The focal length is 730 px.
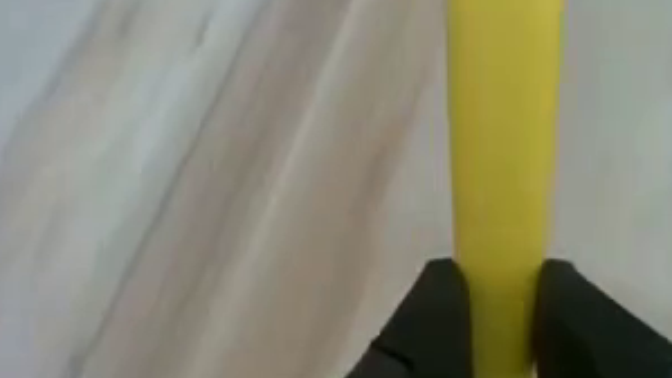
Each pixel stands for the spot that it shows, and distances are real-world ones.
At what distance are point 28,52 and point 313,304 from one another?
13.6cm

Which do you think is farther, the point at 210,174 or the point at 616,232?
the point at 616,232

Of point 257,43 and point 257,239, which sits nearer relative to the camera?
point 257,239

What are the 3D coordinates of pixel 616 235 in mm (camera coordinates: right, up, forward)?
(124, -21, 308)

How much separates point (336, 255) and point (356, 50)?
0.316 ft

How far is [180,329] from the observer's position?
24.8 cm

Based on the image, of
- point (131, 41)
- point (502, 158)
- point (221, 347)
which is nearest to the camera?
point (502, 158)

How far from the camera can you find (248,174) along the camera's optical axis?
27.9 centimetres

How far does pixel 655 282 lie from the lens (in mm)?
302

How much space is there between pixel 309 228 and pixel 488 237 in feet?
0.599

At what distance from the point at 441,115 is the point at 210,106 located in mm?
97

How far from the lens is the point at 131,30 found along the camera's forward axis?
295 mm

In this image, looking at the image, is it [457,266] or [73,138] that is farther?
[73,138]

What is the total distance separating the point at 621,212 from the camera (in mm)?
314

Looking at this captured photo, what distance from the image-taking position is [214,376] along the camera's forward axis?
24.4 centimetres

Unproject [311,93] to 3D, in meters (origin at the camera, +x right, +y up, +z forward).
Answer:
(-0.009, 0.039, 0.302)

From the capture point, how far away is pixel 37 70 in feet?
0.908

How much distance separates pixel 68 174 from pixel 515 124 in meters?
0.205

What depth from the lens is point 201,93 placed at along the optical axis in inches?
11.39

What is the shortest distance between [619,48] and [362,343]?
214mm

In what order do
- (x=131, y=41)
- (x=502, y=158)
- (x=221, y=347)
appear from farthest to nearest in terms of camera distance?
(x=131, y=41) → (x=221, y=347) → (x=502, y=158)

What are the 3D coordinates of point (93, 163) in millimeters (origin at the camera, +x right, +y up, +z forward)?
(-82, 9, 267)

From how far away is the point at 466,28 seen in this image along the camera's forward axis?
3.56 inches
